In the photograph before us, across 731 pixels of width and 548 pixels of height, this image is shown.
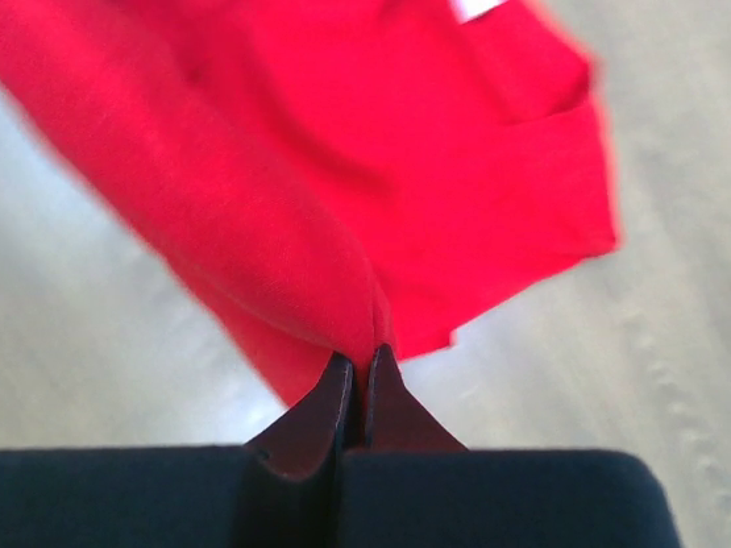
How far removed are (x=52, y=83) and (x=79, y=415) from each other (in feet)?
0.55

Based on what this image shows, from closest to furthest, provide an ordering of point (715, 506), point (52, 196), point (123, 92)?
point (123, 92) < point (52, 196) < point (715, 506)

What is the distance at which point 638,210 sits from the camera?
0.29 m

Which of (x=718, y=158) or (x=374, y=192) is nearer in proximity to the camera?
(x=374, y=192)

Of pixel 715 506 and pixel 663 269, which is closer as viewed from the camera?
pixel 663 269

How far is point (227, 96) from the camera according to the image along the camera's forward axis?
271 millimetres

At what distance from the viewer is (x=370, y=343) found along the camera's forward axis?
142mm

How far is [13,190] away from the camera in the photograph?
0.26 metres

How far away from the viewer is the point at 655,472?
0.32m

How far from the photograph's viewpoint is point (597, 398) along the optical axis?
12.08 inches

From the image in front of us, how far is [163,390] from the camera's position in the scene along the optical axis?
27.9 centimetres

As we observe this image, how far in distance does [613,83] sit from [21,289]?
0.33 m

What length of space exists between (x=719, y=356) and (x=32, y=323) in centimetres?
39.7

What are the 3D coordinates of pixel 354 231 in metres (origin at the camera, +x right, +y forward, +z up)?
(-0.005, 0.278, 0.023)

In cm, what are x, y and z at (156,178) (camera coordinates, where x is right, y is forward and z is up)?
(-8.2, 20.5, 3.7)

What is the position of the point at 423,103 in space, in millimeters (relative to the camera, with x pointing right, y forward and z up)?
(31, 277, 91)

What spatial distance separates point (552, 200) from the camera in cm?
27.8

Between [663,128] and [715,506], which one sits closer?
[663,128]

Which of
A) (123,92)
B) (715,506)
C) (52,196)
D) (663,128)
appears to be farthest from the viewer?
(715,506)

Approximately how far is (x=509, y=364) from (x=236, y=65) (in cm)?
22.0

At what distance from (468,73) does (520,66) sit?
29 mm

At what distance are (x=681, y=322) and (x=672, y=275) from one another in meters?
0.03

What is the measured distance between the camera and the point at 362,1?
0.27 meters
